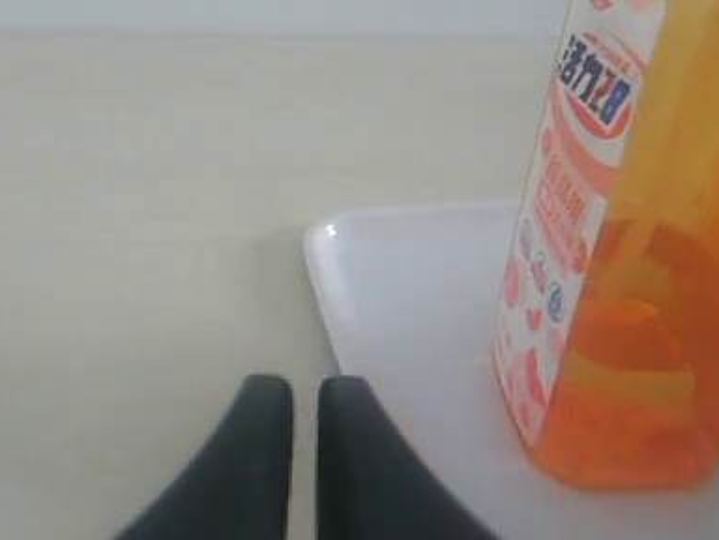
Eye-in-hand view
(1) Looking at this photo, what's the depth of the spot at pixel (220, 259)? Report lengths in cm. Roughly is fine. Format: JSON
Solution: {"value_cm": 43}
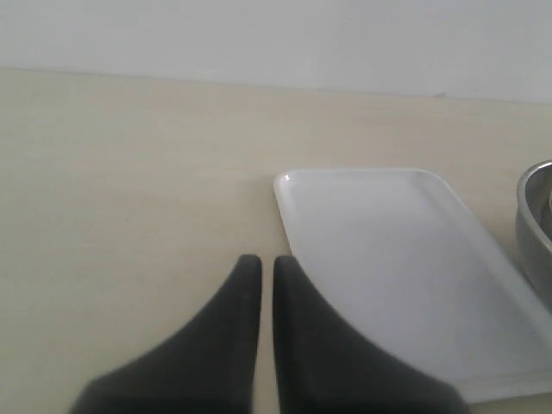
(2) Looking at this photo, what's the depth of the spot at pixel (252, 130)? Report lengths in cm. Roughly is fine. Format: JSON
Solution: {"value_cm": 54}
